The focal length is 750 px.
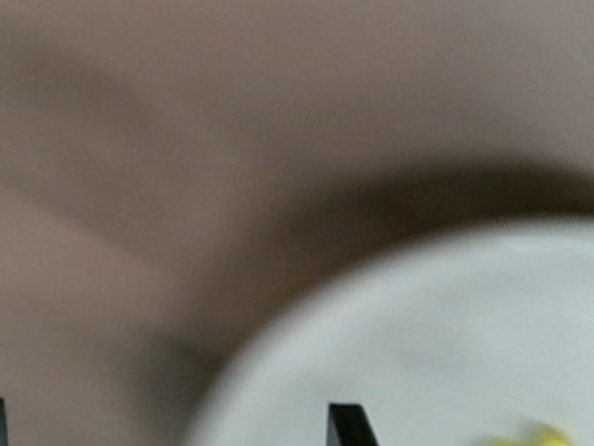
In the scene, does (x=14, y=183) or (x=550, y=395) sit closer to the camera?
(x=14, y=183)

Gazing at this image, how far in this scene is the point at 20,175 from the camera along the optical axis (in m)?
0.196

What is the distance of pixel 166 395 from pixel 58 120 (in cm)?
9.5

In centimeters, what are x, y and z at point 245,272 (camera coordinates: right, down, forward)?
(-1.5, 1.4, 21.4)

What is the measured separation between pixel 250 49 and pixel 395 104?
0.131 feet

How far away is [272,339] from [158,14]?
8.7 cm

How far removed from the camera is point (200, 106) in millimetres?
190

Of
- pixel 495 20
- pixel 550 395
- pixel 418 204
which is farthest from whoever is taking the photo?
pixel 550 395

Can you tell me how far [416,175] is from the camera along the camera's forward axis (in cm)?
20.3

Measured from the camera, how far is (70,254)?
0.208m

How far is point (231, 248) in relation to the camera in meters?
0.210

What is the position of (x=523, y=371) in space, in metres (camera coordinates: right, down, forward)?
(0.066, 0.043, 0.231)

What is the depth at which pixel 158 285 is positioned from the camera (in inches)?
8.46

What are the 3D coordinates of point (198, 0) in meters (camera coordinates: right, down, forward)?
(-0.024, -0.054, 0.177)

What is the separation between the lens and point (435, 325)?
0.219m

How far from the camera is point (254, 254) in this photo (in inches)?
8.33

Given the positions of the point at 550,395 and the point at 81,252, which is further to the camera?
the point at 550,395

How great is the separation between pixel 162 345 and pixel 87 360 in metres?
0.024

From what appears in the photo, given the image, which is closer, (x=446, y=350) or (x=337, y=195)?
(x=337, y=195)

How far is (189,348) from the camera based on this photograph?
0.226 metres

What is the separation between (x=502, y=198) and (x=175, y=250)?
91mm

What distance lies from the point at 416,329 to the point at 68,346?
0.103 m

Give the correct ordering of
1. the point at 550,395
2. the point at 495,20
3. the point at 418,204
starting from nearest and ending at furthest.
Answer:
the point at 495,20, the point at 418,204, the point at 550,395
